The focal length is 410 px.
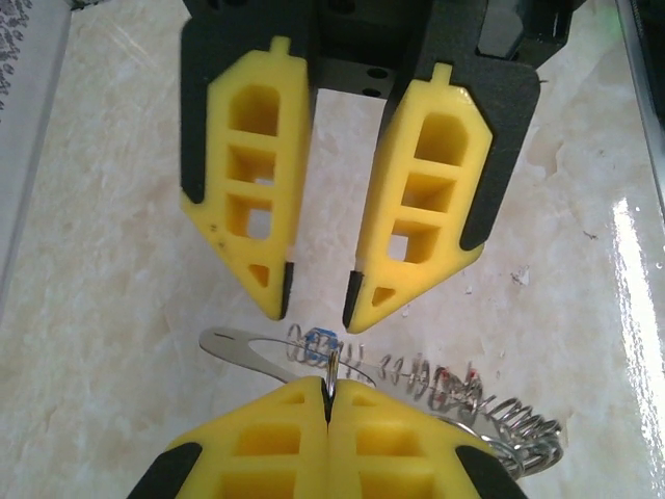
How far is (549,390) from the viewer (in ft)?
0.98

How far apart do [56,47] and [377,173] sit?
0.75 meters

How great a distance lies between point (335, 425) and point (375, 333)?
28.7 cm

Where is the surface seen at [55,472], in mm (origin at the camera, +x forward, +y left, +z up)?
(423, 283, -230)

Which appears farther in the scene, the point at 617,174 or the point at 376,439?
the point at 617,174

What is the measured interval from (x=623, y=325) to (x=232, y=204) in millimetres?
316

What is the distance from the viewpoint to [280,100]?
0.288 ft

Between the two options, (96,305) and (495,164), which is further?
(96,305)

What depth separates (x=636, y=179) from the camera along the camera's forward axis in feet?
1.03

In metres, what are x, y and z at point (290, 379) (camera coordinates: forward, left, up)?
(0.366, 0.031, -0.114)

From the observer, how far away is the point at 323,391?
0.08m

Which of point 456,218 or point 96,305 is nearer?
point 456,218

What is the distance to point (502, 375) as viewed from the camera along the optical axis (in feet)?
1.02

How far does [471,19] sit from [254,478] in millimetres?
91

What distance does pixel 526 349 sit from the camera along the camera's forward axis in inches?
12.20

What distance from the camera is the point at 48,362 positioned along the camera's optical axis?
1.532 ft

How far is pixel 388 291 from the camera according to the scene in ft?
0.33

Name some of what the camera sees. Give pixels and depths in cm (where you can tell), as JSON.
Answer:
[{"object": "blue tag", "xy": [319, 339], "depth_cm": 36.7}, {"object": "small metal ring", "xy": [330, 364]}, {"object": "keyring", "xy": [234, 348]}]
